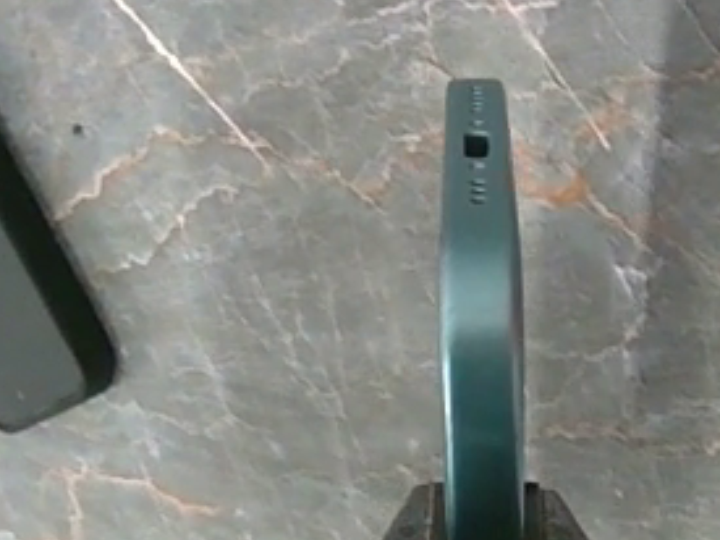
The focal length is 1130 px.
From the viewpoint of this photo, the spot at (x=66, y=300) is 33.1 centimeters away.
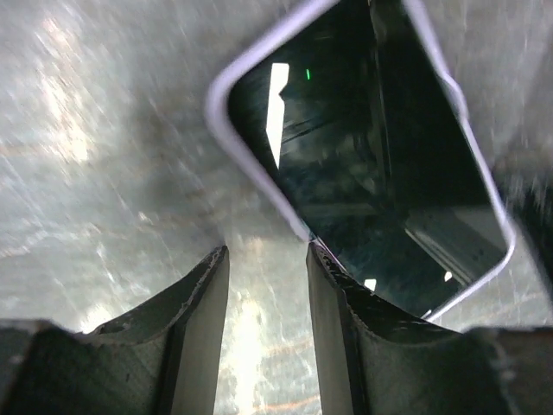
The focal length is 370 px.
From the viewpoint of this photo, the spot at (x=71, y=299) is 14.2 centimeters away.
